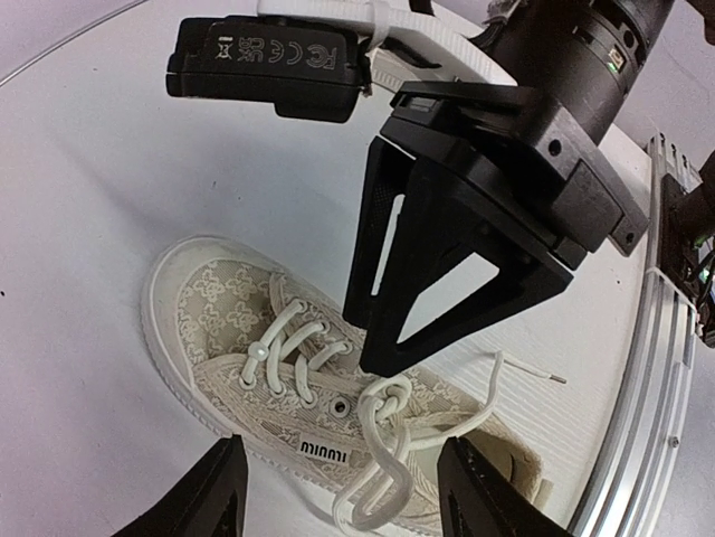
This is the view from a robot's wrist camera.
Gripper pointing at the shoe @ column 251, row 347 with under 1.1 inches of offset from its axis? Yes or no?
No.
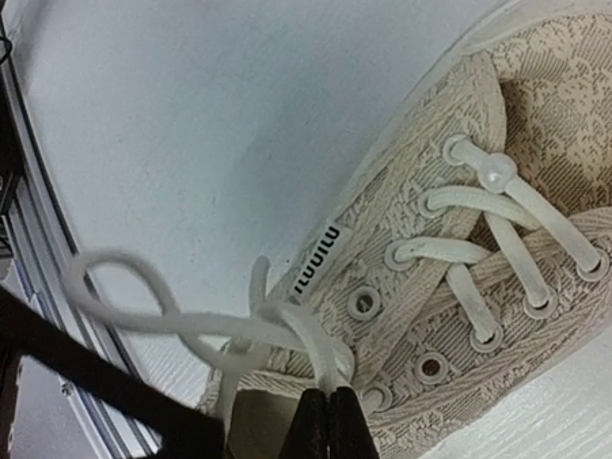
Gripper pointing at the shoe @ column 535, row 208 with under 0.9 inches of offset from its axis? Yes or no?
No.
